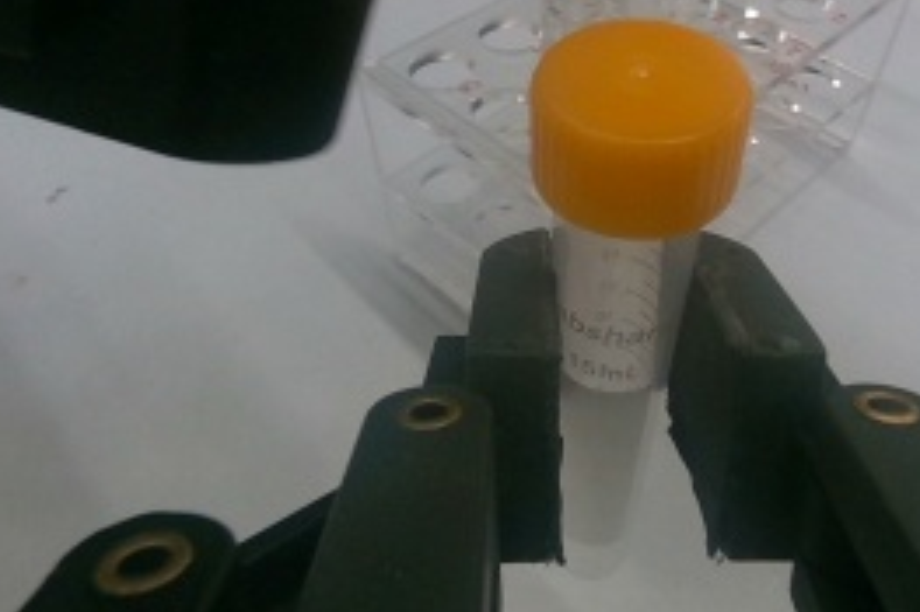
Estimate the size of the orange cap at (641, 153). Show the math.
True size: about 1.8 cm
Edges: (641, 22), (641, 236)
Size in the image = 236 - 22 = 214 px
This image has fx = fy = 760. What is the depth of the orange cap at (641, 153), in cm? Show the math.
Distance = focal length * true size / size in the image = 760 * 1.8 / 214 = 6.4 cm
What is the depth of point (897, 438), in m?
0.067
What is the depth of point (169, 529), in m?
0.060
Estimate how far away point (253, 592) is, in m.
0.062
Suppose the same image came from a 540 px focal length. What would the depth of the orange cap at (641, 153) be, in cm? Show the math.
Distance = focal length * true size / size in the image = 540 * 1.8 / 214 = 4.5 cm
